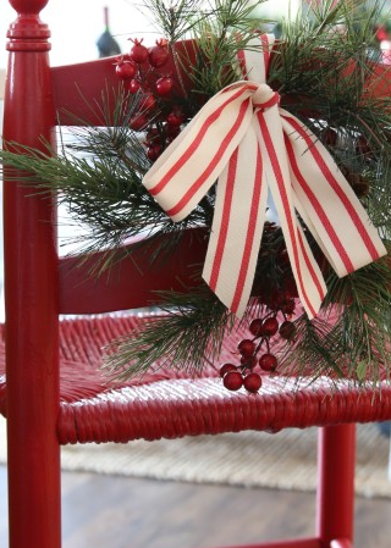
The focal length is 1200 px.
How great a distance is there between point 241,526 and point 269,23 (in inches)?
54.5

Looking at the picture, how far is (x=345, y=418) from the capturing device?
0.96 m

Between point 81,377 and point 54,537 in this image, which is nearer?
point 54,537

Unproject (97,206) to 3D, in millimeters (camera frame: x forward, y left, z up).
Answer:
(833, 68, 46)

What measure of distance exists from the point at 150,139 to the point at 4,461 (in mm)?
1712

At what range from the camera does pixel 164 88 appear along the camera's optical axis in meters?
0.81

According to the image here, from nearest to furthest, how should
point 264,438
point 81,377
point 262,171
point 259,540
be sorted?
1. point 262,171
2. point 81,377
3. point 259,540
4. point 264,438

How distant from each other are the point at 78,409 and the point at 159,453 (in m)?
1.63

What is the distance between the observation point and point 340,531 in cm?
137

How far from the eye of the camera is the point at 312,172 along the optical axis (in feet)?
2.74

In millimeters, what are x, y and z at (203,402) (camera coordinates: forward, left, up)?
(945, -6, -100)

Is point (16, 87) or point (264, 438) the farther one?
point (264, 438)

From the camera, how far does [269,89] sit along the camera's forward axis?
2.68 feet

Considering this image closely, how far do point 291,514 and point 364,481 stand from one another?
22 centimetres

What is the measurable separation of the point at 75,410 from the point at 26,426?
41 mm

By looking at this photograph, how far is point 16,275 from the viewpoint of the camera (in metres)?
0.87

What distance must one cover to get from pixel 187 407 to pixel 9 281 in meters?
0.17

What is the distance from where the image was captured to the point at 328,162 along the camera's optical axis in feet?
2.74

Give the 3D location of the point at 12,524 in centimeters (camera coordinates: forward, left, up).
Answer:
(91, 13, -18)

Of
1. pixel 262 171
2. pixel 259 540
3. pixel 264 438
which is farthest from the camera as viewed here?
pixel 264 438

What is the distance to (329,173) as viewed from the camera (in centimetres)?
83

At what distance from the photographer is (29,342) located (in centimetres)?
88
